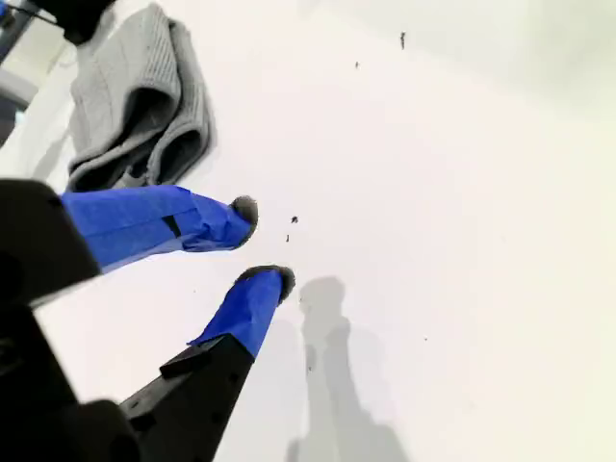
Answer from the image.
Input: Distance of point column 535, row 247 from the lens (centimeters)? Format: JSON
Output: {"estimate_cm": 9.7}
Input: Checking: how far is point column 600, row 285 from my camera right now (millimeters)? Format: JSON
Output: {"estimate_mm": 87}
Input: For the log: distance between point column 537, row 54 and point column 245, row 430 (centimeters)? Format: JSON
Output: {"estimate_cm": 14.8}
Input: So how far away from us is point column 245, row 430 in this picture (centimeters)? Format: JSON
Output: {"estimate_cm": 15.7}
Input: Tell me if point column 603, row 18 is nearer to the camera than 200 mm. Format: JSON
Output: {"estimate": true}
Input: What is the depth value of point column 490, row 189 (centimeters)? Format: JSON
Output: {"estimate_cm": 10.8}
